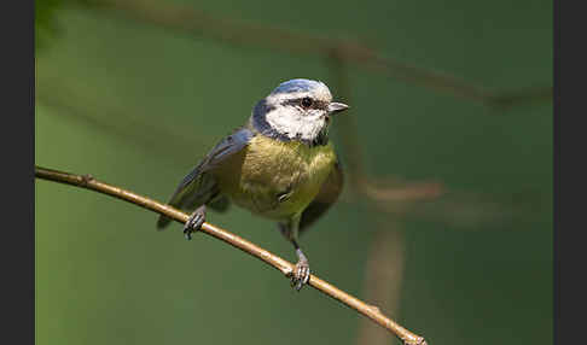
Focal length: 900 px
The depth of the bird at pixel (271, 168) is 0.292 meters.
